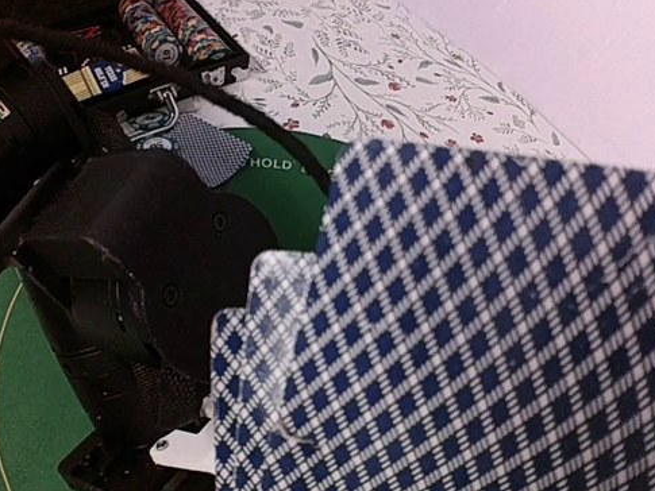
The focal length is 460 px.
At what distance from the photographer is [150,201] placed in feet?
0.35

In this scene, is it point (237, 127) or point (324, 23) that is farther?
point (324, 23)

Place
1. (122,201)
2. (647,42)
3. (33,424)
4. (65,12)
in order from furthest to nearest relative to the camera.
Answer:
1. (65,12)
2. (647,42)
3. (33,424)
4. (122,201)

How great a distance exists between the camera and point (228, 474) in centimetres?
6.0

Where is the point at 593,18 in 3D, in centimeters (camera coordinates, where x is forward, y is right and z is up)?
(43.4, 31.0, 27.4)

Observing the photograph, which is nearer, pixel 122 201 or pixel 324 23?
pixel 122 201

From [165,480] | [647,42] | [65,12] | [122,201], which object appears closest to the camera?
[122,201]

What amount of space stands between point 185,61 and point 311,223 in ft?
0.75

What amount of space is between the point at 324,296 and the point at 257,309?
1.2 cm

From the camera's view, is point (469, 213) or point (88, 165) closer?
point (469, 213)

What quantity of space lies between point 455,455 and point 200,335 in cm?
8.9

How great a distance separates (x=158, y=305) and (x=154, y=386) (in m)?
0.09

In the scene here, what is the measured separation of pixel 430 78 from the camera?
55.0cm

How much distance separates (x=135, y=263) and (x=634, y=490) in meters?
0.10

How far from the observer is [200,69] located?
434 millimetres

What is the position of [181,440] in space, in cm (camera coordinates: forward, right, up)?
(18.5, -6.6, -8.6)

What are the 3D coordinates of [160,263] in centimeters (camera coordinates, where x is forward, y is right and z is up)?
(10.9, -4.2, -0.4)

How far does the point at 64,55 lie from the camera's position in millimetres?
440

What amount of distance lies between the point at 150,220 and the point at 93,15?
0.53 metres

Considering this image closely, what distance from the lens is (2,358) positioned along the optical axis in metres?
0.28

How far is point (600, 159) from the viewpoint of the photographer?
1.682 ft

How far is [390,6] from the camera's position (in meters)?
0.65

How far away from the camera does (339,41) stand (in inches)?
22.24
